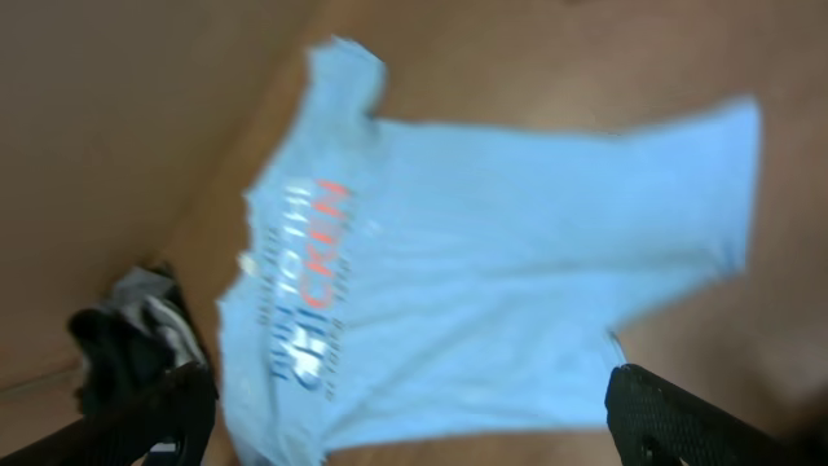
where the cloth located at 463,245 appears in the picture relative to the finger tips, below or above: above
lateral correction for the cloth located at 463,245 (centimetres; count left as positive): -6.1
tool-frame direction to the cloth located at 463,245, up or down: down
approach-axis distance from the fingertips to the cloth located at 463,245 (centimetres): 37.5
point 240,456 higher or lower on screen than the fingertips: lower
